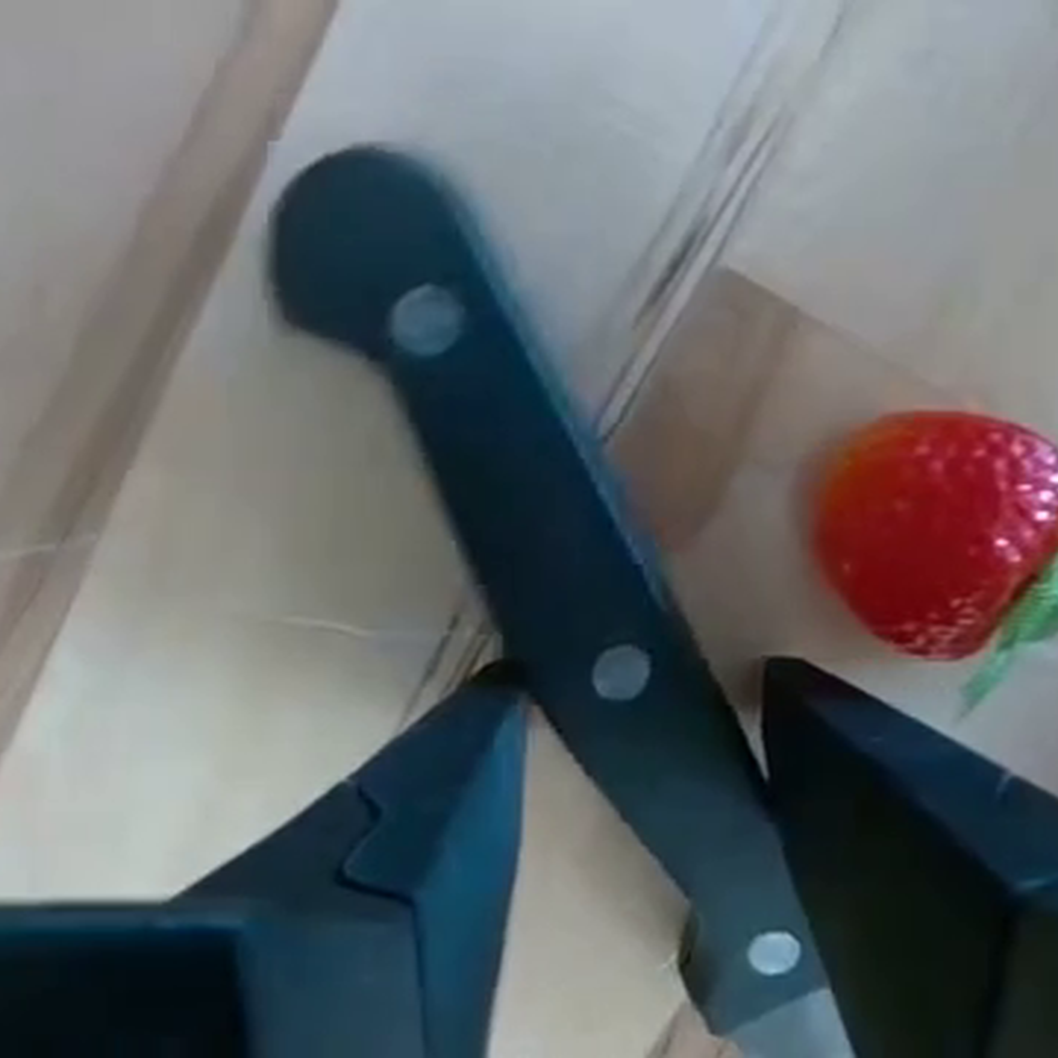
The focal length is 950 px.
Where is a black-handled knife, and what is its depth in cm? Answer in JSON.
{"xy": [389, 283], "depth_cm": 8.8}
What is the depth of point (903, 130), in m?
0.091
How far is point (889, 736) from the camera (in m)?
0.083
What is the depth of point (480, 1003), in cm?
7.9
